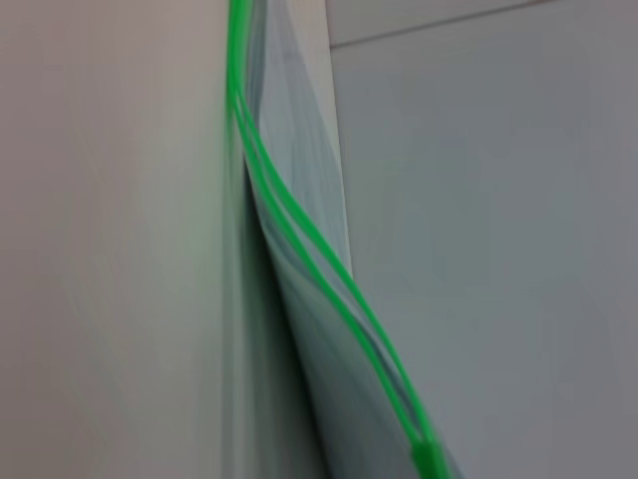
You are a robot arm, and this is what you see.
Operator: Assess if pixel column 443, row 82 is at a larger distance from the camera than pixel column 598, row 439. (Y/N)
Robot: Y
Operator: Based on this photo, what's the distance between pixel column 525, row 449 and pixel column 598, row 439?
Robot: Around 5 centimetres
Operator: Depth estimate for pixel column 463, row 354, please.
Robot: Around 45 centimetres
